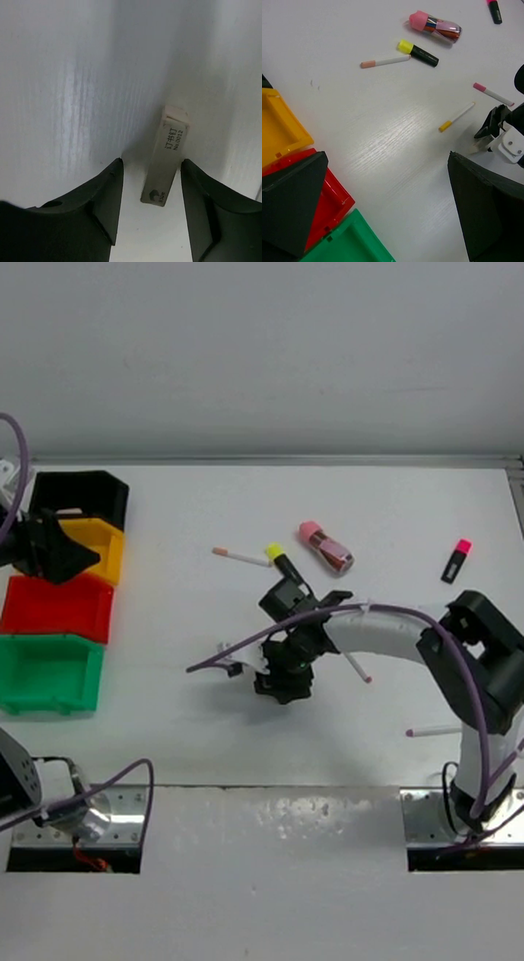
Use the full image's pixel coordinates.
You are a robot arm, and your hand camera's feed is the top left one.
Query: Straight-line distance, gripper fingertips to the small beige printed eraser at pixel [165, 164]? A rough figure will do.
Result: 3 centimeters
